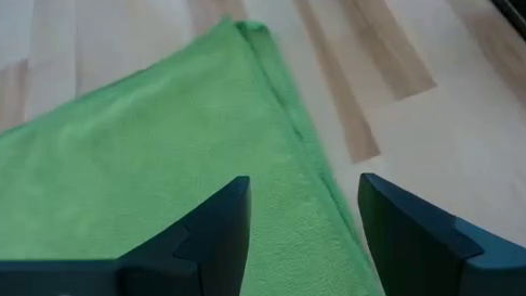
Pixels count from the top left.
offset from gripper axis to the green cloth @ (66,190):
left: 13.7 centimeters, down: 5.4 centimeters
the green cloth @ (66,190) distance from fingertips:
17.4 centimeters
